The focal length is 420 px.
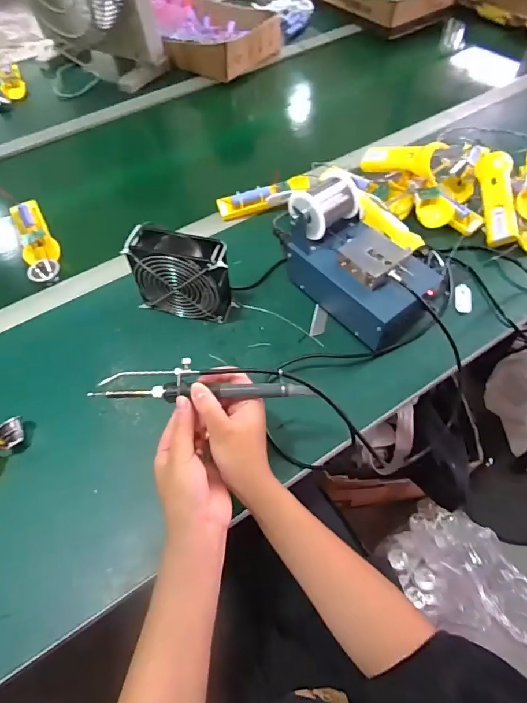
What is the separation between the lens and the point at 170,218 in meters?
1.218

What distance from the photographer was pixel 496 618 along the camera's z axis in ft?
2.733

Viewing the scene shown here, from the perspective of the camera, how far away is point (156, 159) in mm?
1096

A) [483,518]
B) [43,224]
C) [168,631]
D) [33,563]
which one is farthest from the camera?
[483,518]

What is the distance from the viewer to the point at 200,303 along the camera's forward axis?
1.851 ft

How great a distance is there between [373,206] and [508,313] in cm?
24.8

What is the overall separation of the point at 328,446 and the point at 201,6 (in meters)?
1.170

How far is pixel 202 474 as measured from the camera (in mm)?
375

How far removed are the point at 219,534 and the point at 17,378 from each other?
35.0 centimetres

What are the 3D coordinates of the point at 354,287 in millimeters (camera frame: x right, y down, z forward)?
(117, -83, 547)

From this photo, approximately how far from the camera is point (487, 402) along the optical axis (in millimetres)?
1166

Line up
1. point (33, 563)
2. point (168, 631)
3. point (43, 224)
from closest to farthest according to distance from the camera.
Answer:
1. point (168, 631)
2. point (33, 563)
3. point (43, 224)

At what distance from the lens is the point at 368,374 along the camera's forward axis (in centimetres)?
55.5

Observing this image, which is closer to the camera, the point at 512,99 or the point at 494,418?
the point at 512,99

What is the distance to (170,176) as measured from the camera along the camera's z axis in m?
1.146

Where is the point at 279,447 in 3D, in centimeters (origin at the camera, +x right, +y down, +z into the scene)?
(1.9, 11.2, 49.6)

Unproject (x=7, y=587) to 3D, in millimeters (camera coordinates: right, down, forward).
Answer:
(-271, 250, 449)

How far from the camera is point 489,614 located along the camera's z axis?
84.0 cm

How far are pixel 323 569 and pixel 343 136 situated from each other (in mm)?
1698

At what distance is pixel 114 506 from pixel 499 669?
41.0 centimetres

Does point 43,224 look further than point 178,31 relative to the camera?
No

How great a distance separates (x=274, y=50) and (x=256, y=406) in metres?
0.950

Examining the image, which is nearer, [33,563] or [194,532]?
[194,532]
